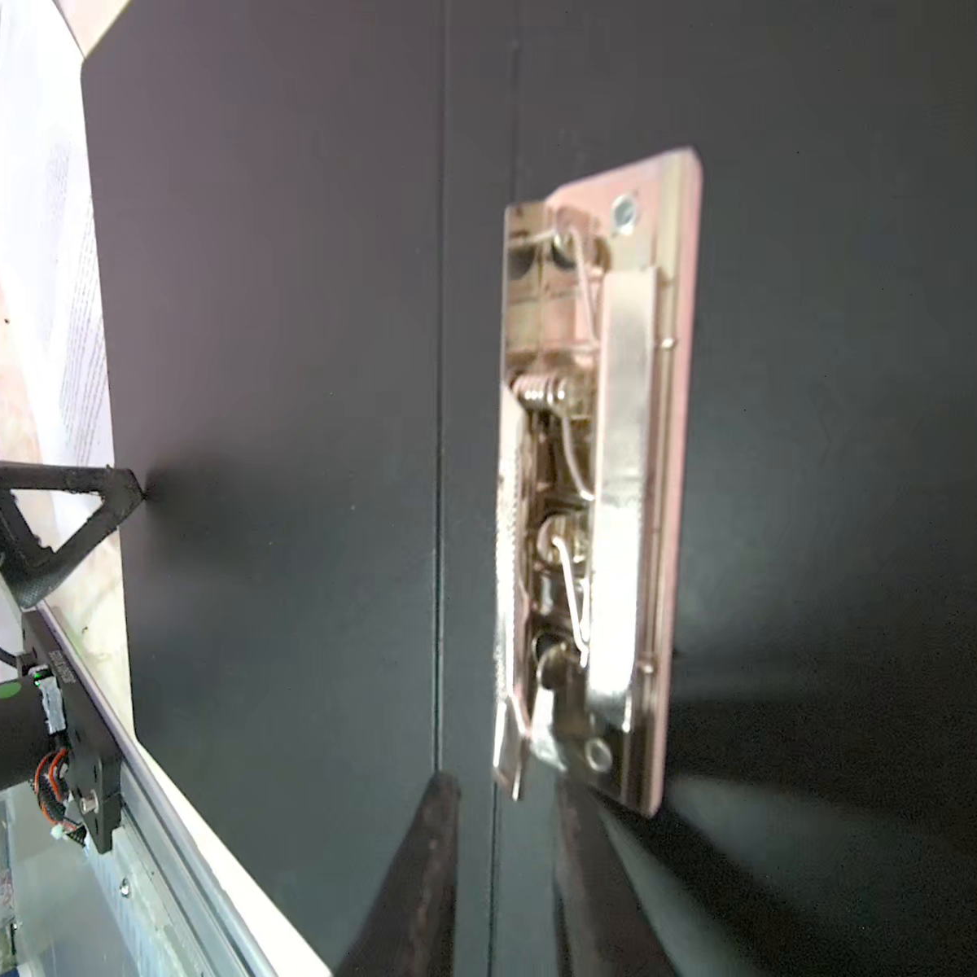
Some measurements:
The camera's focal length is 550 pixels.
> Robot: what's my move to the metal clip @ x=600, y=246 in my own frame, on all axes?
0.7 in to the right / 3.2 in up / 1.2 in forward.
